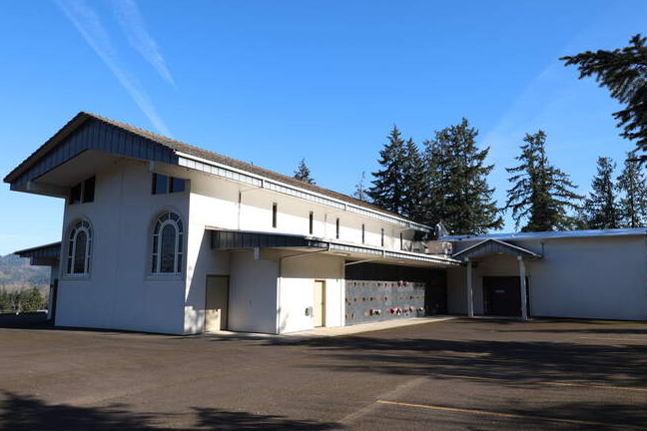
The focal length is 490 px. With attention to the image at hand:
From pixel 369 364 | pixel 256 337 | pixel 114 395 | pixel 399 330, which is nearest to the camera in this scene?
pixel 114 395

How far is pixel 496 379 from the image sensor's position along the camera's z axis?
8.87 metres

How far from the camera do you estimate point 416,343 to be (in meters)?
14.7

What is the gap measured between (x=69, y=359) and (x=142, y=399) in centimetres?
492

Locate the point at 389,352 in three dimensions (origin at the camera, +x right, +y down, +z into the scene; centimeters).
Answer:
(173, 358, 1273)

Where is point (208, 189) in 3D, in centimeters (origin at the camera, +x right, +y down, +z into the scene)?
(-417, -96, 1756)

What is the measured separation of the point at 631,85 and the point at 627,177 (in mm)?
51320

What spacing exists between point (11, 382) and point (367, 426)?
660 centimetres

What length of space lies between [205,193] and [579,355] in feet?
41.3

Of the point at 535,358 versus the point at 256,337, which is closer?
the point at 535,358

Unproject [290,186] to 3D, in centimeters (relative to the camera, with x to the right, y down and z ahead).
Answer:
(-134, -117, 1939)

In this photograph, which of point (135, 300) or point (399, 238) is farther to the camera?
point (399, 238)

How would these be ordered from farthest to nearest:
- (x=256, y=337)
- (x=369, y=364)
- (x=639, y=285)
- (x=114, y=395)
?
(x=639, y=285), (x=256, y=337), (x=369, y=364), (x=114, y=395)

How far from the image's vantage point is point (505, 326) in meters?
21.2

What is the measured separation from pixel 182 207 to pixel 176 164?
220 centimetres

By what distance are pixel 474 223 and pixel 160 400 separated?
129ft

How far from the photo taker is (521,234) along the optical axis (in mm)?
28071

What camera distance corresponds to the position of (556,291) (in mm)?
26613

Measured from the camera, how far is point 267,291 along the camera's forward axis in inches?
687

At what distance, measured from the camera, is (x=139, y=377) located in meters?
9.02

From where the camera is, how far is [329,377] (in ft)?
29.8

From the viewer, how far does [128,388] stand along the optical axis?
810cm

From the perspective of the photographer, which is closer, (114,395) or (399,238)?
(114,395)
